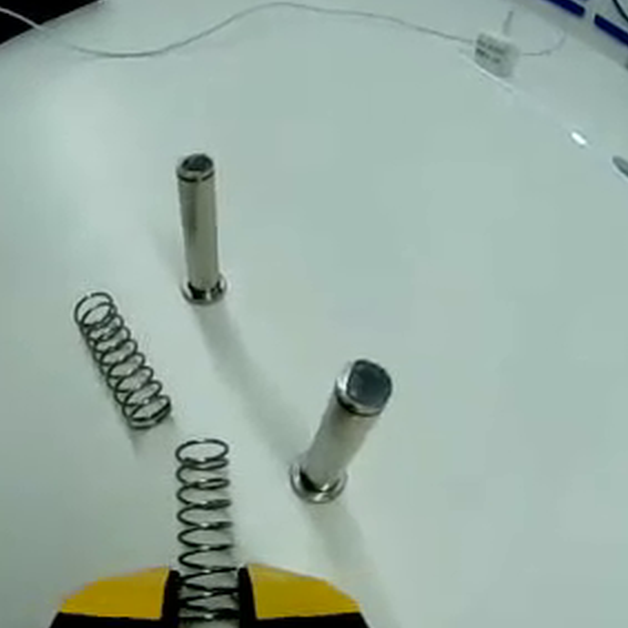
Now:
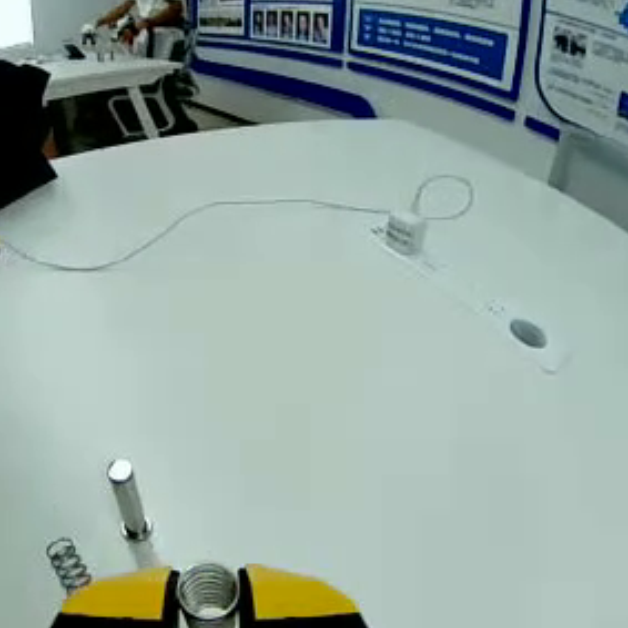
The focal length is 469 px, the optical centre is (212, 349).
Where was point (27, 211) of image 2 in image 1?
[71, 21]
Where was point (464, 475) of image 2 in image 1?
[595, 284]
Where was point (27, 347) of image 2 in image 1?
[67, 120]
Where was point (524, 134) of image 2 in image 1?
[594, 31]
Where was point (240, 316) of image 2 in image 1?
[322, 94]
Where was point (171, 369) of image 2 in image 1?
[244, 132]
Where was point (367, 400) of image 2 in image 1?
[479, 185]
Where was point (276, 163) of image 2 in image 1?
out of view
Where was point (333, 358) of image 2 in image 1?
[435, 141]
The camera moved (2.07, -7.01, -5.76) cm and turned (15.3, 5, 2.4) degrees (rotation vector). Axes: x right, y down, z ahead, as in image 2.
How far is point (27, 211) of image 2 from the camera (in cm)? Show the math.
Match in image 1: (71, 21)
Lens distortion: too large to triangulate
Depth ≈ 56.6 cm
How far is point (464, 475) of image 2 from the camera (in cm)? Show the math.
Match in image 1: (595, 284)
Lens distortion: too large to triangulate
Depth ≈ 25.6 cm
